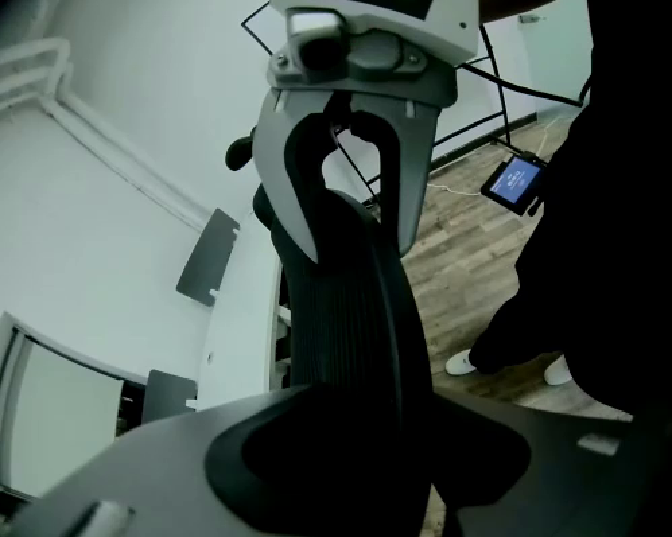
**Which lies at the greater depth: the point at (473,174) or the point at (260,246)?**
The point at (473,174).

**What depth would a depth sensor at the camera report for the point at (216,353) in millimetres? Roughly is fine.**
~899 millimetres.

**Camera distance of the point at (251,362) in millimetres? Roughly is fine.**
~685 millimetres.

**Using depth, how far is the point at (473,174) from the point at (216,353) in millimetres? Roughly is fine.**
~2208 millimetres.

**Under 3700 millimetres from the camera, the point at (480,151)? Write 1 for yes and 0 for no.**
1

